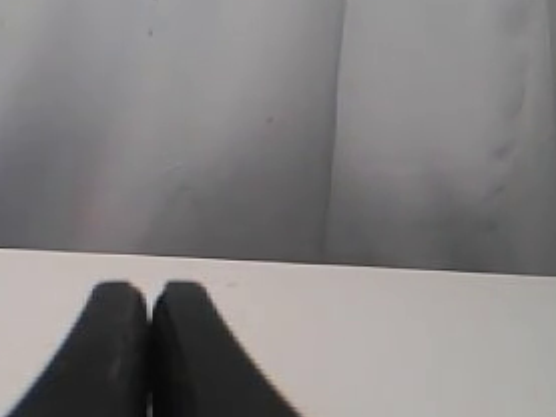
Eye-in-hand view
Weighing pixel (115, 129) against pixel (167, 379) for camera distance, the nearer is pixel (167, 379).
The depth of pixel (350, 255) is 81 cm.
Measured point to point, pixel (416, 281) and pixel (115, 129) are 27 cm apart.
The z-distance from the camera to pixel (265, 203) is 81 cm.
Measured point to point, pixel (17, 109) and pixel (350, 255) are 30 cm apart.
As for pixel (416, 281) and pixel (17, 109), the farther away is pixel (17, 109).
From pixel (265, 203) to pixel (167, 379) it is 71 cm.
